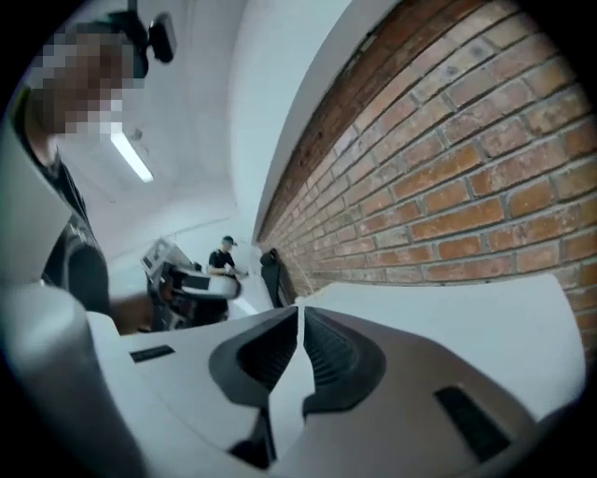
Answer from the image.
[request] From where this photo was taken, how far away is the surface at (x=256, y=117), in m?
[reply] 0.64
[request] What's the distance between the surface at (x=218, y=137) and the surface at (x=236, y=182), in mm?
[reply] 876
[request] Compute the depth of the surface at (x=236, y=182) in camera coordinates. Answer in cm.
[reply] 205
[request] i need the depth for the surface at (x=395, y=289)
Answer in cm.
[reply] 39
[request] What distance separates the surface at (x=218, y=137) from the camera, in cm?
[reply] 185
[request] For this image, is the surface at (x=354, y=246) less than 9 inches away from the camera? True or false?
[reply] false
